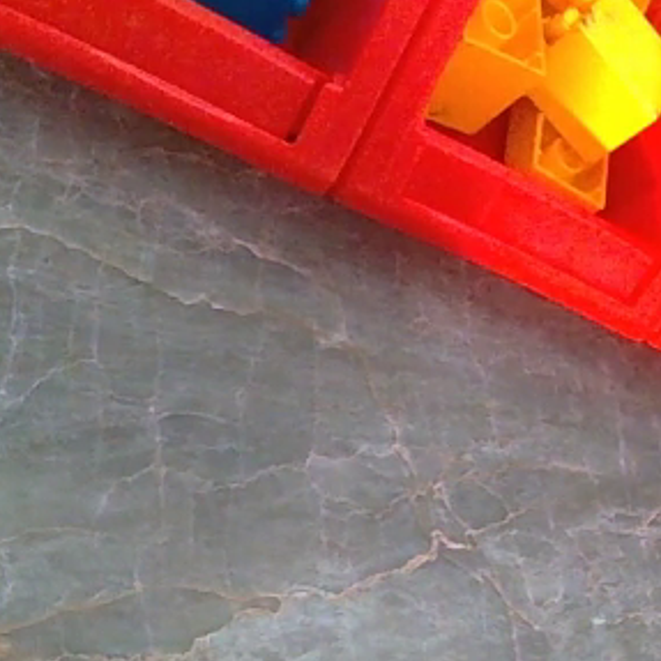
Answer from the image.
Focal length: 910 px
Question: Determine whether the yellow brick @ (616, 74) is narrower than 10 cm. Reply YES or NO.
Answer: YES

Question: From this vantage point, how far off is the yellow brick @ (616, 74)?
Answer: ~28 cm

